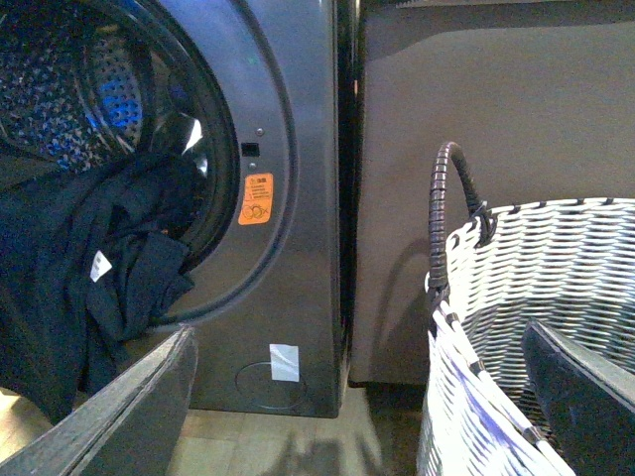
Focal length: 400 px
Query: Estimate depth: the woven basket at (536,258). Measure in inches. Answer in JSON.
Result: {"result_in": 16.9}
Query: From this vantage point, how far off is the spot at pixel (150,378) (inches)? Answer in JSON.
Result: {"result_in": 3.0}
Query: How far is the spot at pixel (528,94) from where the picture was taken (inches)? Answer in JSON.
Result: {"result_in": 14.9}
Query: Can you tell how far the spot at pixel (497,173) is from the camera (inches)? Answer in JSON.
Result: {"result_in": 16.7}
Query: Camera-to-spot at pixel (469,91) range (inches)? Answer in JSON.
Result: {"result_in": 15.0}
Query: Which has the larger distance to the camera, the spot at pixel (482,84) or the spot at pixel (208,279)? Answer in JSON.
Result: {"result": "spot at pixel (208,279)"}
Query: Determine the distance from the woven basket at (536,258) to the spot at pixel (482,84). Measure in inches. Answer in JSON.
Result: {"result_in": 7.6}
